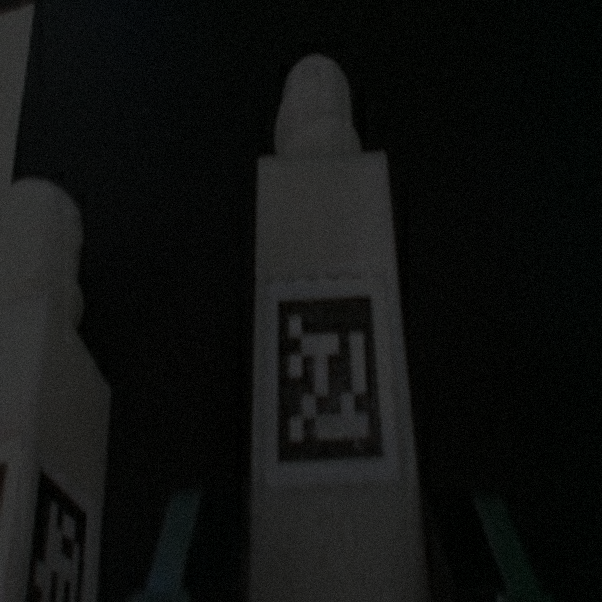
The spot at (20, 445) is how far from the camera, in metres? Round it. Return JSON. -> {"result_m": 0.09}
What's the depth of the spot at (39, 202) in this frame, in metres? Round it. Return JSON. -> {"result_m": 0.11}
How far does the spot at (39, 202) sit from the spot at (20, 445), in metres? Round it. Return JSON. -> {"result_m": 0.04}
